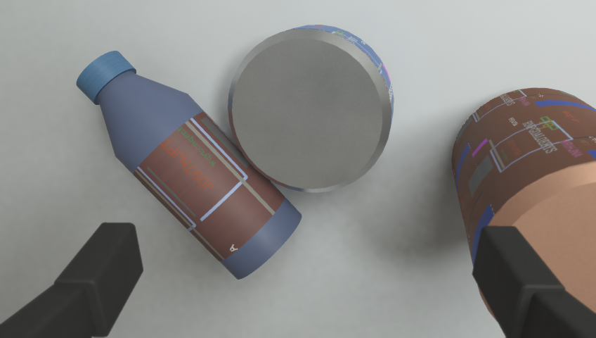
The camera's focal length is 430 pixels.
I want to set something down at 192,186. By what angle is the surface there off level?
20 degrees.

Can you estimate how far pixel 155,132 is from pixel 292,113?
7.1cm.

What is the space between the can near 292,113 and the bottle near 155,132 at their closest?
0.4cm.

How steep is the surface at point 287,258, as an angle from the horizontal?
0 degrees.

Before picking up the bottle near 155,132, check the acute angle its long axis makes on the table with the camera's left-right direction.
46 degrees.

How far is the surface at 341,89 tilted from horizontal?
0 degrees.

